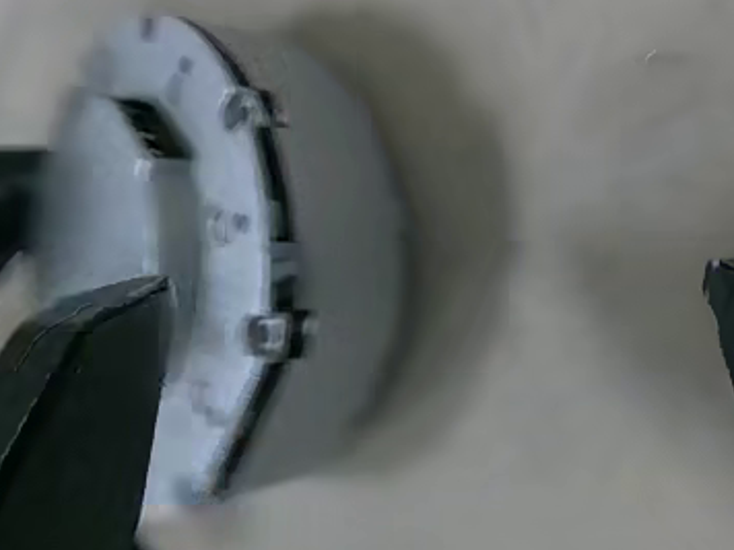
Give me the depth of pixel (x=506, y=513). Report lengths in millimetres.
~143 mm
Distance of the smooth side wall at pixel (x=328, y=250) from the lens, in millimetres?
~127 mm
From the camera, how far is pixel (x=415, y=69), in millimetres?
~143 mm
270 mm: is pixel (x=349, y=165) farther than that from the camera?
no
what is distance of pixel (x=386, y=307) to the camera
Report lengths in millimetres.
~141 mm
